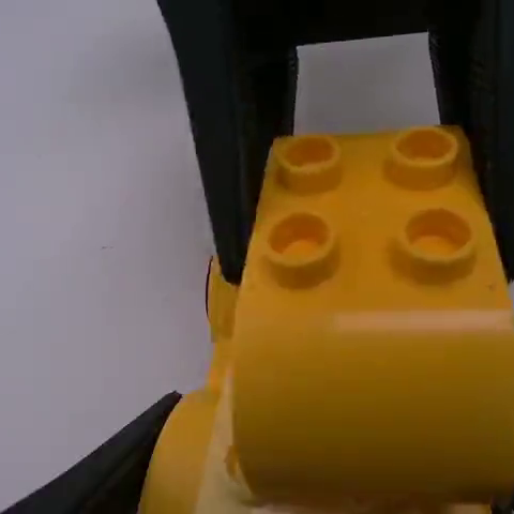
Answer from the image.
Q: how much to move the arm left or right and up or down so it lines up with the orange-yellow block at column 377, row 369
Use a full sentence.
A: The in-plane displacement between the gripper axis and the orange-yellow block at column 377, row 369 amounts to 0.006 m right and 0.041 m up.
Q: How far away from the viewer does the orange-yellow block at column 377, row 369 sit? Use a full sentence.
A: In this image, the depth of the orange-yellow block at column 377, row 369 is roughly 0.047 m.
